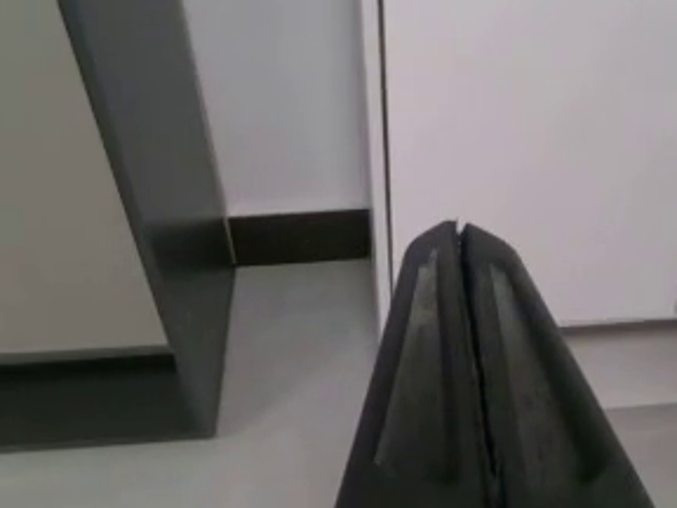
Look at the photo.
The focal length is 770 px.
Input: How far is the point at x=666, y=419 from me, looking through this camera? (in centimetres) Just the number.
Output: 72.2
Input: What distance is the point at x=114, y=426 from the camera at? (in centimetres) Just the number.
Output: 73.3
Input: How much distance separates the camera from the point at x=114, y=433? (in centimetres) Just the number.
Output: 72.9
Input: Where along the depth axis is the point at x=595, y=255, counting from the camera? (in centimetres) Just the number.
Output: 60.0
